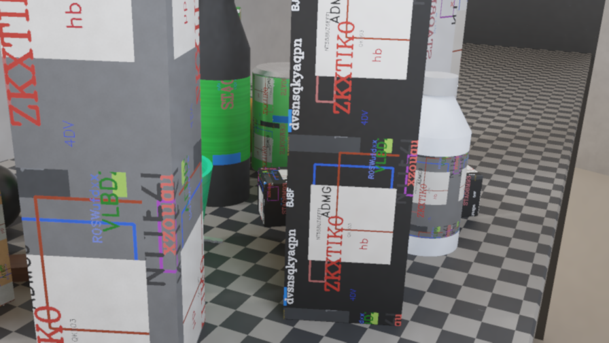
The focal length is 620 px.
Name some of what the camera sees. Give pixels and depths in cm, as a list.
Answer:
- bottle (439, 169): 45.5 cm

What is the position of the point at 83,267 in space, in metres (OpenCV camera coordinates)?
(-0.107, 0.046, 0.299)

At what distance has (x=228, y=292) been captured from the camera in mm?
416

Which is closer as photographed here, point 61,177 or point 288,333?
point 61,177

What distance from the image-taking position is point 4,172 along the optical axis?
0.48 metres

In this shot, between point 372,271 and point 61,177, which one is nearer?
point 61,177

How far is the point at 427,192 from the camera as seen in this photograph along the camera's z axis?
0.46 m

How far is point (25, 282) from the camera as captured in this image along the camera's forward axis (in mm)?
419

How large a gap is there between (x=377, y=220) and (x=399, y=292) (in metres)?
0.05

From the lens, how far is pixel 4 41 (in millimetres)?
266

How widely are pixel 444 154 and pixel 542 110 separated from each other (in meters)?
0.61

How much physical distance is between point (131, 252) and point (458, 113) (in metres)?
0.27

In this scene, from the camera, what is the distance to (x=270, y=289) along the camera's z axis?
42.2cm

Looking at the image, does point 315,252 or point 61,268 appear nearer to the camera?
point 61,268

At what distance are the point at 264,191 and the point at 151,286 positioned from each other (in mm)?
215

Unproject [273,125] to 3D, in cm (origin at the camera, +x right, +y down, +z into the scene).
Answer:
(-3.1, -4.5, 61.2)

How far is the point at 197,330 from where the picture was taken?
0.36 meters

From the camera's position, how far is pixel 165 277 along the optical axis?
29.9 centimetres
